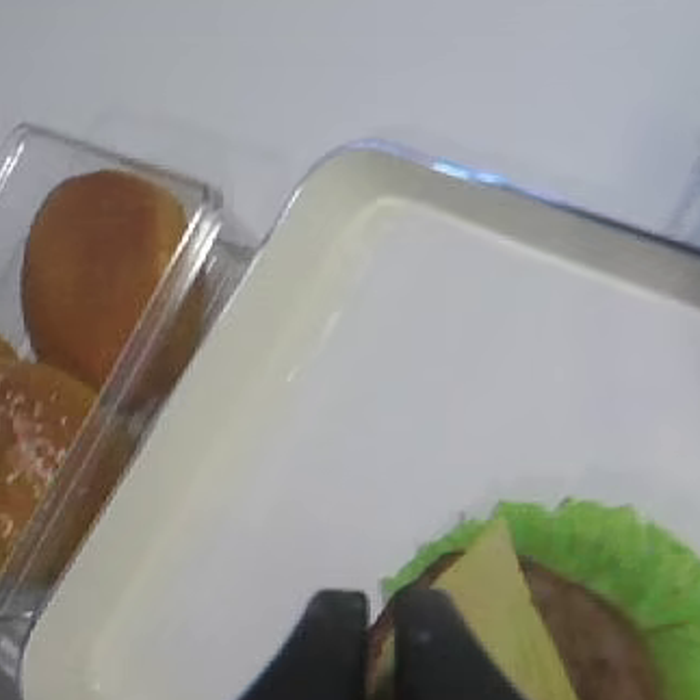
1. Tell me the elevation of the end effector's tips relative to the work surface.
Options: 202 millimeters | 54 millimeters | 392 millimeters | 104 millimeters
202 millimeters
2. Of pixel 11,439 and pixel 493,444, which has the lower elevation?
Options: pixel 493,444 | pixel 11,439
pixel 493,444
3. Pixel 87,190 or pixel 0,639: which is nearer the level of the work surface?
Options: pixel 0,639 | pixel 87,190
pixel 0,639
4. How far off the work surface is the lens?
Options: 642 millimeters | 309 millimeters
309 millimeters
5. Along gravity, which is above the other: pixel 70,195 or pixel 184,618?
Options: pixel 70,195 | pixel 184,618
pixel 70,195
